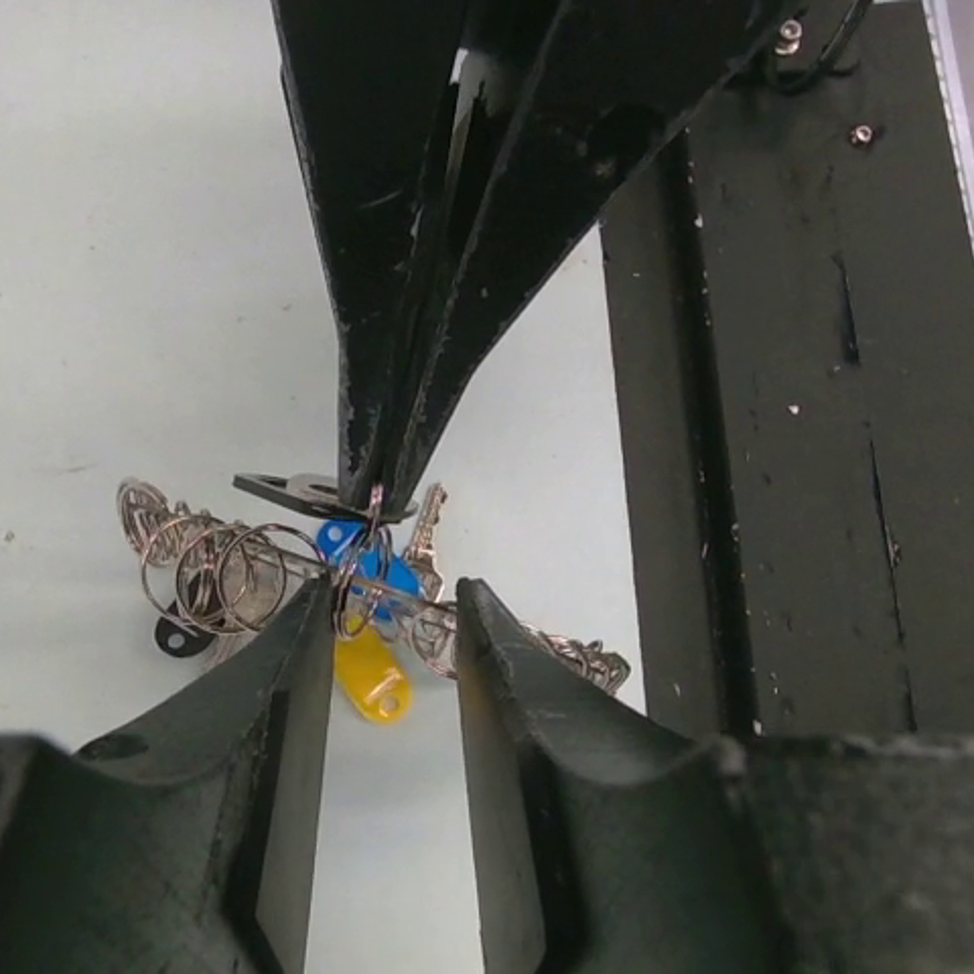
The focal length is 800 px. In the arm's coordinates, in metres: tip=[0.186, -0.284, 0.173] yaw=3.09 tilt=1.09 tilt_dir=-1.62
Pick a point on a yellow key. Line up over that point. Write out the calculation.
Yellow key: pixel (376, 684)
Spot straight below the gripper: (398, 622)
Gap right in the picture ~ -0.008 m
Gap up in the picture ~ -0.022 m
Picture right, in the arm's axes = (cos(yaw), sin(yaw)) = (cos(3.09), sin(3.09)) = (-0.999, 0.052)
Picture up, in the arm's axes = (-sin(yaw), cos(yaw)) = (-0.052, -0.999)
Move = gap right * picture right + gap up * picture up = -0.008 * (-0.999, 0.052) + (-0.022) * (-0.052, -0.999) = (0.009, 0.022) m
New position = tip + move = (0.186, -0.284) + (0.009, 0.022) = (0.195, -0.262) m
Distance to move = sqrt(0.009**2 + 0.022**2) = 0.024 m
Lined up already (within 0.02 m)? 0.024 >= 0.02, so no
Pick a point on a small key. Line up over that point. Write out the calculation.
Small key: pixel (421, 552)
Spot straight below the gripper: (398, 622)
Gap right in the picture ~ 0.010 m
Gap up in the picture ~ 0.028 m
Picture right, in the arm's axes = (cos(yaw), sin(yaw)) = (cos(3.09), sin(3.09)) = (-0.999, 0.052)
Picture up, in the arm's axes = (-sin(yaw), cos(yaw)) = (-0.052, -0.999)
Move = gap right * picture right + gap up * picture up = 0.010 * (-0.999, 0.052) + 0.028 * (-0.052, -0.999) = (-0.011, -0.027) m
New position = tip + move = (0.186, -0.284) + (-0.011, -0.027) = (0.175, -0.311) m
Distance to move = sqrt((-0.011)**2 + (-0.027)**2) = 0.029 m
Lined up already (within 0.02 m)? 0.029 >= 0.02, so no
